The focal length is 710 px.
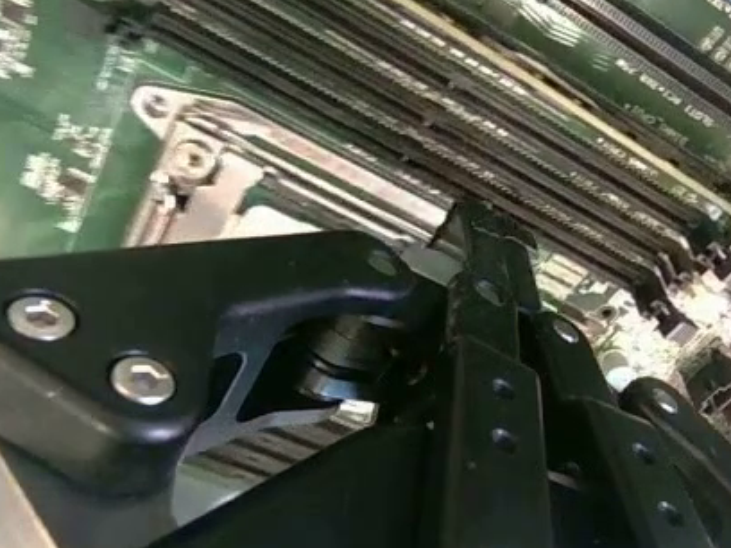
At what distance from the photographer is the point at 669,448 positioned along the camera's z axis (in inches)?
4.09

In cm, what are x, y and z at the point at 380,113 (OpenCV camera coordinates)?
(0.4, -3.6, 16.0)

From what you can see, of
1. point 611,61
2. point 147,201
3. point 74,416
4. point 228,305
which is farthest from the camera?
point 147,201

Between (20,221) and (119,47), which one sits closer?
(119,47)

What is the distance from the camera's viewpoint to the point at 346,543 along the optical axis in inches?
2.67

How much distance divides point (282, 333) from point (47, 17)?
0.333ft

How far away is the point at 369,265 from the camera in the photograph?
0.11m

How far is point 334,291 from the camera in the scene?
0.10 metres

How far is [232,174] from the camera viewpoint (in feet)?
0.55

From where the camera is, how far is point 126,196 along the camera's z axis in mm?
179

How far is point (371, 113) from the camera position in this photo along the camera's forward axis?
0.16 metres

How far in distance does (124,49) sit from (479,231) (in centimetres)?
8.5

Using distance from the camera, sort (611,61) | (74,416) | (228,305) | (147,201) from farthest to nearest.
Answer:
(147,201) > (611,61) > (228,305) > (74,416)

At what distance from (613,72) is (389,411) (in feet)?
0.30

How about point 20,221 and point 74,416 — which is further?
point 20,221

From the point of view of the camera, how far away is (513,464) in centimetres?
7.8

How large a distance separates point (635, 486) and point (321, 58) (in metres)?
0.11

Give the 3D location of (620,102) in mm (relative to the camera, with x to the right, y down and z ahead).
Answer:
(57, -38, 155)

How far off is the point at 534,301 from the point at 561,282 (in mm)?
60

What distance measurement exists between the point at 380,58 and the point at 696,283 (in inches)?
3.59

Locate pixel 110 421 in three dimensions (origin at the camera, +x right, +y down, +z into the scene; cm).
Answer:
(-2.3, 1.3, 6.6)

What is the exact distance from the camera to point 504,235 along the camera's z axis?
14.5cm

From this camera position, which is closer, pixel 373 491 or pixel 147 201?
pixel 373 491
